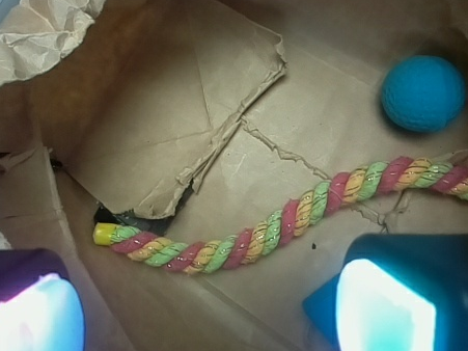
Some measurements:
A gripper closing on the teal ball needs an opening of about 1.6 inches.
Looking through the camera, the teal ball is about 6.4 inches away.
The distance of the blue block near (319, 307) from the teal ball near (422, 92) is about 4.8 inches.
